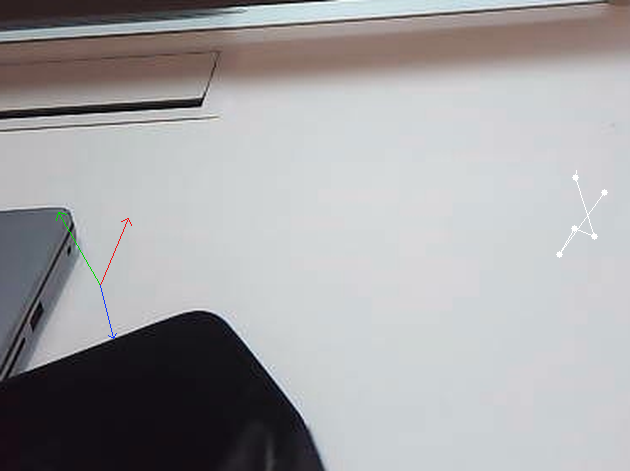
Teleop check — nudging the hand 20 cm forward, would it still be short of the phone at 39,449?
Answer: no
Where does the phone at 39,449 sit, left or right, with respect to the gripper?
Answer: left
